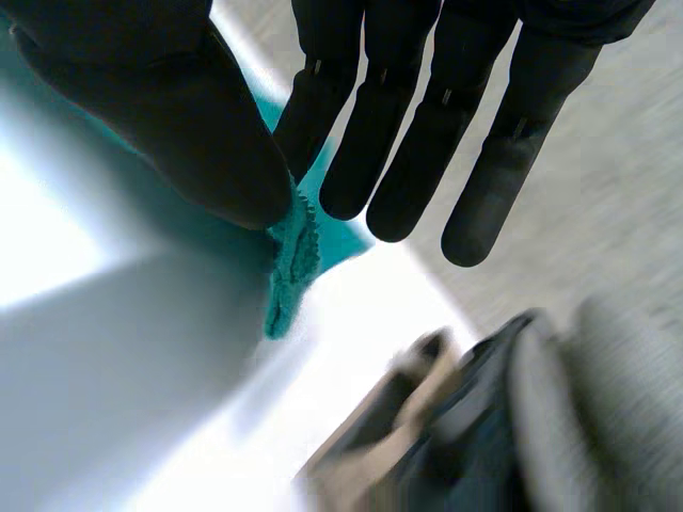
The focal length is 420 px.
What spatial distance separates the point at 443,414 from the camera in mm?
196

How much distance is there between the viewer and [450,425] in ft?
0.632

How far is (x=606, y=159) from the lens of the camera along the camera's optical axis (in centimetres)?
49.2

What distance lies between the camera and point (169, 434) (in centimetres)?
18.1

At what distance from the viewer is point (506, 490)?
0.161 m

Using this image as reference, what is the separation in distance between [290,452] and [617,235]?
0.481 m

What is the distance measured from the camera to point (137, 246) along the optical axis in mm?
226

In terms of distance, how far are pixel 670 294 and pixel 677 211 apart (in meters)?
0.102

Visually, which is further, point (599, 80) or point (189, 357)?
point (599, 80)

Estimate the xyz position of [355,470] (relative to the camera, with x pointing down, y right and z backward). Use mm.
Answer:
(102, 8, -195)

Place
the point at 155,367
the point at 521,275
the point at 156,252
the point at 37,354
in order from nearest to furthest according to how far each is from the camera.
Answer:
1. the point at 37,354
2. the point at 155,367
3. the point at 156,252
4. the point at 521,275

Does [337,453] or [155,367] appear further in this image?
[337,453]

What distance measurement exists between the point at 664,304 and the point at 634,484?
455mm

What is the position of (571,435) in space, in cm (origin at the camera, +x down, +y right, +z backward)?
(8.3, 10.6, -18.9)

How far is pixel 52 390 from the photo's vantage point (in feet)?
0.515

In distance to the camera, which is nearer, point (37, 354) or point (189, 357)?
point (37, 354)

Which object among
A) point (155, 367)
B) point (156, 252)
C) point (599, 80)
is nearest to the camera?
point (155, 367)

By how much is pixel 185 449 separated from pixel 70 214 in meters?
0.126

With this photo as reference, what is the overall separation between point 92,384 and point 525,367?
0.207 metres

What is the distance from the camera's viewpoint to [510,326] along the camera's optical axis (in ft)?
0.897

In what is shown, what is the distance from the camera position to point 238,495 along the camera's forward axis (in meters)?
0.188

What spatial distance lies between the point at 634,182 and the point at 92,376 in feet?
1.857

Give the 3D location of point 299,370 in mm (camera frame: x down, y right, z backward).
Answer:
(75, -24, -267)
